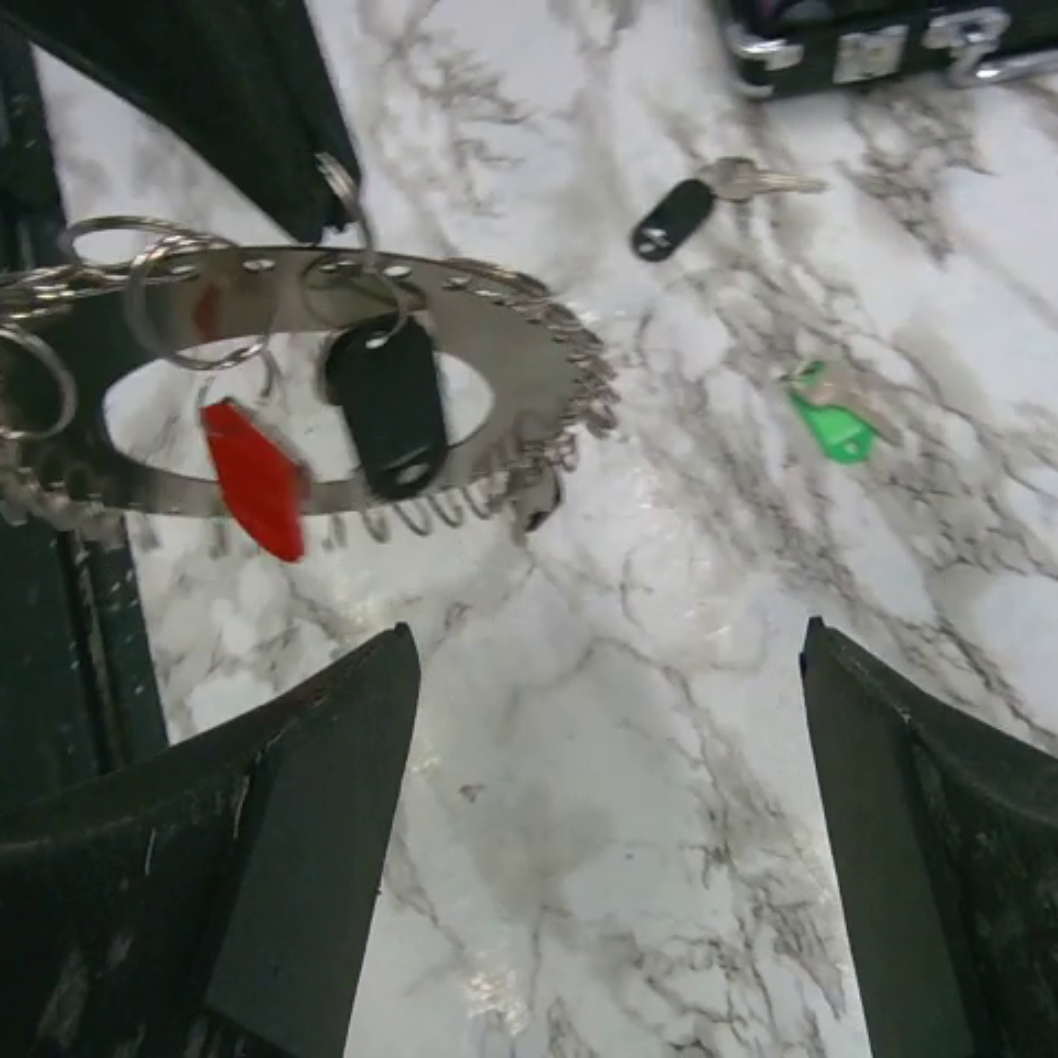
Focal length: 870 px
Reading the picture upward from its lower edge, which comes last, the red-headed key at pixel x=258, y=479 or the black key at pixel x=686, y=208?
=> the black key
A tight bounding box around the black key at pixel x=686, y=208 must grow to also include the dark key at pixel x=382, y=384. Which side edge has to be pushed outward, the left or right one?
=> left
For someone facing the camera, would it be right to tell them the black key at pixel x=686, y=208 is on their left compared to the dark key at pixel x=382, y=384?
=> yes
